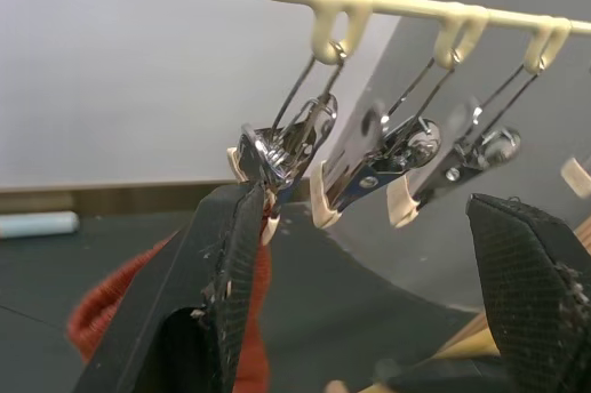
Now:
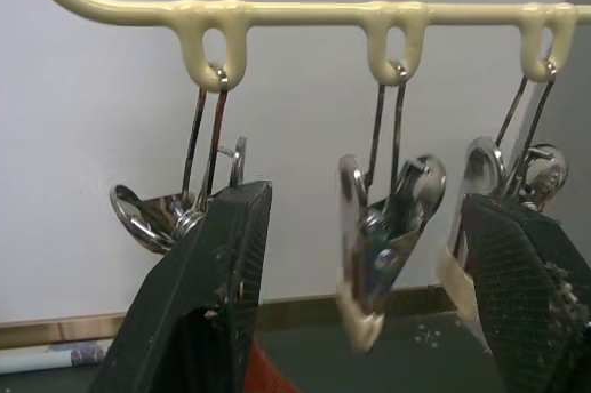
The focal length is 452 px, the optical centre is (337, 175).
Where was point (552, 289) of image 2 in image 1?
on the gripper
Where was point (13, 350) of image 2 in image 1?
out of view
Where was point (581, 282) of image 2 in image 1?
on the gripper
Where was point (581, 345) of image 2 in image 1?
on the gripper
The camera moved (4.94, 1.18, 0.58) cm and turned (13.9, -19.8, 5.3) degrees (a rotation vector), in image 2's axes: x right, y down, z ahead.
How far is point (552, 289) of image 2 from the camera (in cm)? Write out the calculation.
Match in image 1: it moves with the camera, so can't triangulate
Depth by eye ≈ 7.3 cm
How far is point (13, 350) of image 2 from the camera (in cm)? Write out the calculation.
Match in image 1: out of view, so can't triangulate
Depth by eye ≈ 90.8 cm
